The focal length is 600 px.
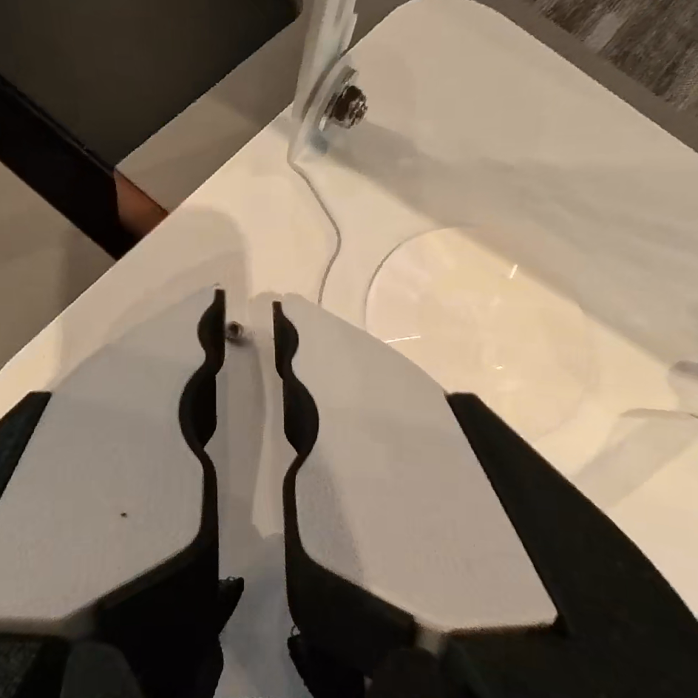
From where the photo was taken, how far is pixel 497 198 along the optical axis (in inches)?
7.45

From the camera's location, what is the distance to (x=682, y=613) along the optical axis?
2.77 inches

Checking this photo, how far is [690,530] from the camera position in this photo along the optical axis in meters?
0.172

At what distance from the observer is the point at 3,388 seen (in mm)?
130

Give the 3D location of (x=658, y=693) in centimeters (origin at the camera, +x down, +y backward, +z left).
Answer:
(3.2, -6.2, -2.8)

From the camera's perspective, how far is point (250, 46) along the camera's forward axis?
19.0 centimetres

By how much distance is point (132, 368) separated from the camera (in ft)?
0.312

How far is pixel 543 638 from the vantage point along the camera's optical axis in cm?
6.6

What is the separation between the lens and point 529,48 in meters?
0.218

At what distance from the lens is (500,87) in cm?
20.7
